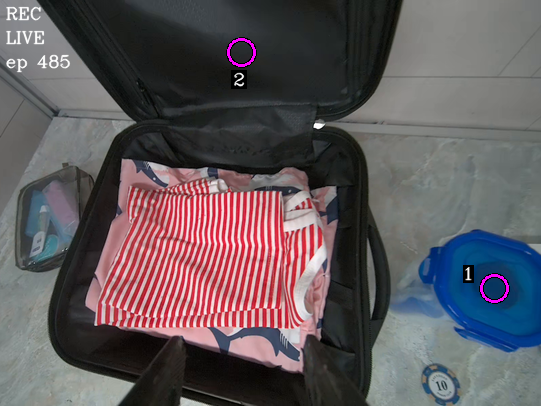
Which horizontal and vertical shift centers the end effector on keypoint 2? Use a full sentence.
In the wrist camera view, aligning the jaws with keypoint 2 takes a move of 0.8 cm to the right and 12.9 cm up.
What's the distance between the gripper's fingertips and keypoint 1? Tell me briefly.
Straight-line range from the fingertips to keypoint 1: 24.9 cm.
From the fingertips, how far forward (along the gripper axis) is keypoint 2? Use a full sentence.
Measured along the approach axis, the fingertips are short of keypoint 2 by 25.8 cm.
